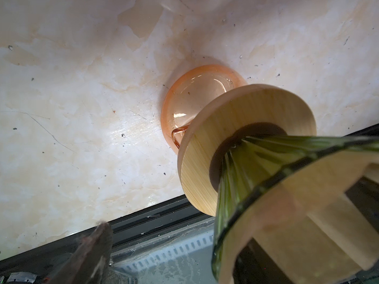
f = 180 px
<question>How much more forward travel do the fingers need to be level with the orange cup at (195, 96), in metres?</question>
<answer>About 0.136 m</answer>
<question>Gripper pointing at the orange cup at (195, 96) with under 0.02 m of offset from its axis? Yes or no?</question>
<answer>No</answer>
